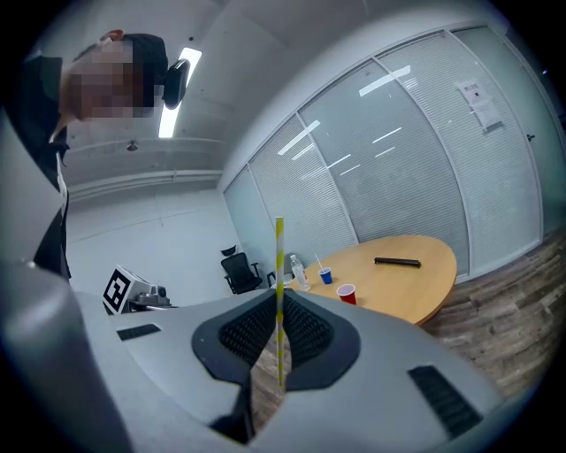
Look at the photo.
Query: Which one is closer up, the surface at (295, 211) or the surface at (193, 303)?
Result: The surface at (295, 211)
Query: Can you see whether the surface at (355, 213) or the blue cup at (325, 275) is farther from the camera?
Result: The surface at (355, 213)
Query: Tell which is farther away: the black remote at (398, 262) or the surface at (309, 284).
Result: The surface at (309, 284)
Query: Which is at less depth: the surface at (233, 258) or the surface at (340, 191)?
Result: The surface at (340, 191)
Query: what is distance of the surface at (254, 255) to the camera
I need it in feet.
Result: 8.5 feet
